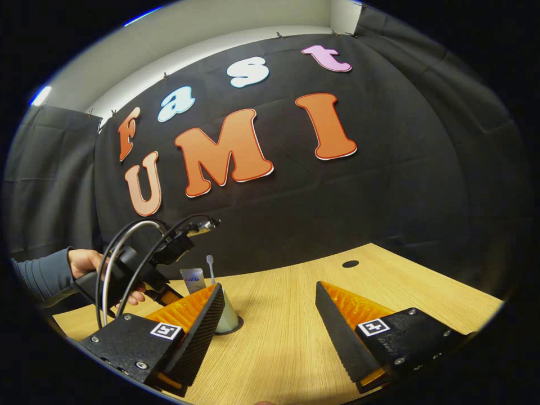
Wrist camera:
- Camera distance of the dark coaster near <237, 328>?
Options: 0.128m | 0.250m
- 0.250m
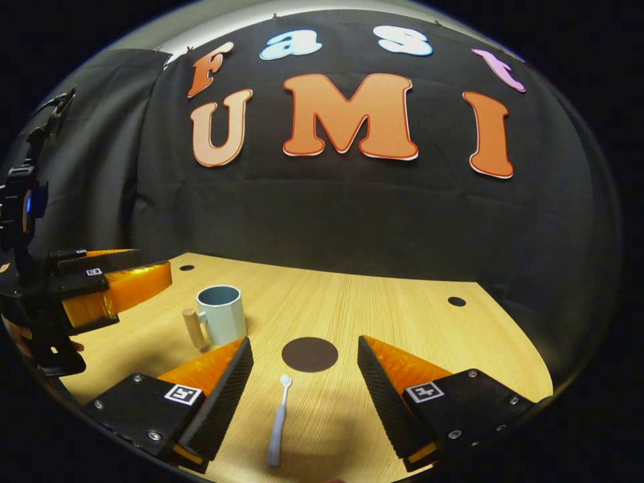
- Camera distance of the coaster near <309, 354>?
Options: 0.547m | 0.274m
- 0.274m
